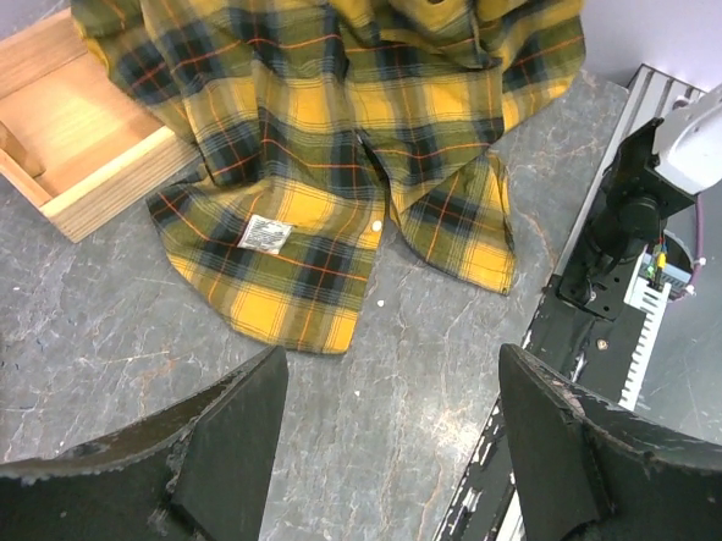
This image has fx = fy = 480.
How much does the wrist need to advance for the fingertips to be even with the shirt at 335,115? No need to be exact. Close to 38 centimeters.
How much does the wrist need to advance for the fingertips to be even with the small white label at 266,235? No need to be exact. Close to 29 centimeters.
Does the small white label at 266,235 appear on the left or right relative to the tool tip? For the small white label at 266,235, it's left.
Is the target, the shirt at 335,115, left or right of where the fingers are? Going by the photo, left.
